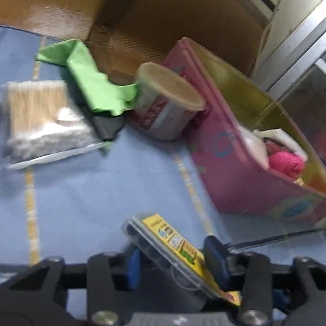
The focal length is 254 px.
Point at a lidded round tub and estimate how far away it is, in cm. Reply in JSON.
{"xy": [167, 109], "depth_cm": 25.5}
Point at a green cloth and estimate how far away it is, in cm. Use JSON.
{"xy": [92, 82], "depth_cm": 24.0}
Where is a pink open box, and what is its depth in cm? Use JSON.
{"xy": [242, 167], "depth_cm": 24.0}
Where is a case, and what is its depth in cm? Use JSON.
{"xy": [171, 246], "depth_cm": 13.8}
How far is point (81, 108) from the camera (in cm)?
22.8
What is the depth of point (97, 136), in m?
0.217
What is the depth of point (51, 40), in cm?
29.4
